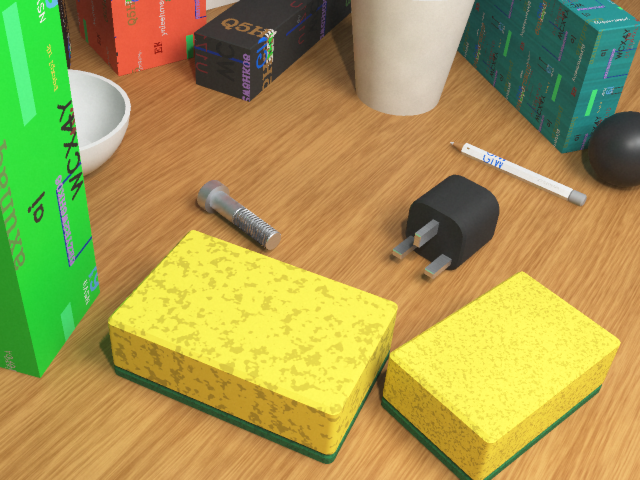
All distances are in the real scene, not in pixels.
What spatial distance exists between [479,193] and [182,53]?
0.903ft

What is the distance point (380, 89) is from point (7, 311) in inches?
12.16

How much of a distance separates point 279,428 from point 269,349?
35 millimetres

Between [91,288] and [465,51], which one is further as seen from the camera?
[465,51]

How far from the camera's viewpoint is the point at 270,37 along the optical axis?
1.936 ft

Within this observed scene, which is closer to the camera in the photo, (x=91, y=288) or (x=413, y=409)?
(x=413, y=409)

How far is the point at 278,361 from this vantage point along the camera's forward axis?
0.367 meters

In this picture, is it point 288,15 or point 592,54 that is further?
point 288,15

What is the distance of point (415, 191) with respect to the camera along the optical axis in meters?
0.530

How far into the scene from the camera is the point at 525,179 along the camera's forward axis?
0.540 m

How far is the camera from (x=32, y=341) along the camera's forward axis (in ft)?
1.254

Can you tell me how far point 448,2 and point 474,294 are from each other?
19.2 centimetres

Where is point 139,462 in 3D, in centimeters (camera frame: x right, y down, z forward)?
(-7.9, 9.7, 36.8)

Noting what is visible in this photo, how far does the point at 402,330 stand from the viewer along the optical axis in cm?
43.8

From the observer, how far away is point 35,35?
12.89 inches

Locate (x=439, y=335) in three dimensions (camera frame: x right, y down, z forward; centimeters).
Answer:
(5.5, 4.4, 38.6)

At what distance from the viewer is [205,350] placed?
1.211 feet

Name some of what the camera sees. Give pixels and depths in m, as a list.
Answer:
- pencil (521, 173): 0.541 m
- bolt (236, 214): 0.481 m
